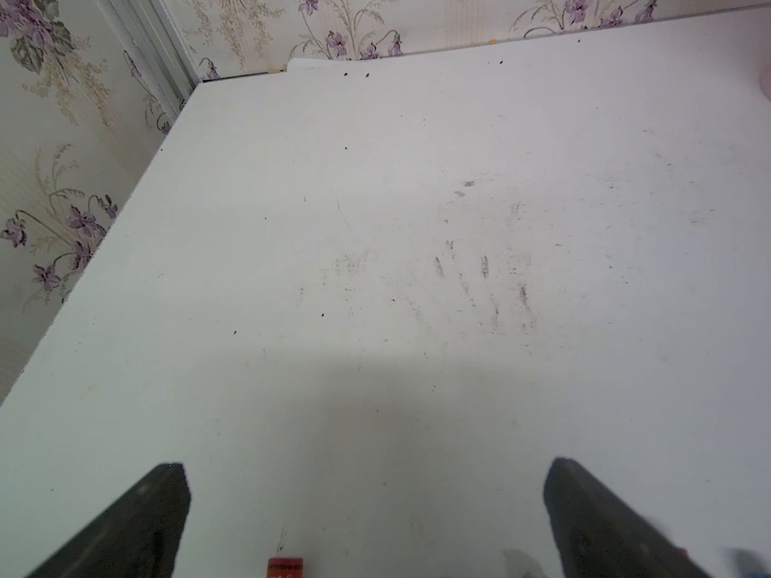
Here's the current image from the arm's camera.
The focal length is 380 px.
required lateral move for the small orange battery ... left
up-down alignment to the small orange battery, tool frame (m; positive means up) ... -0.07
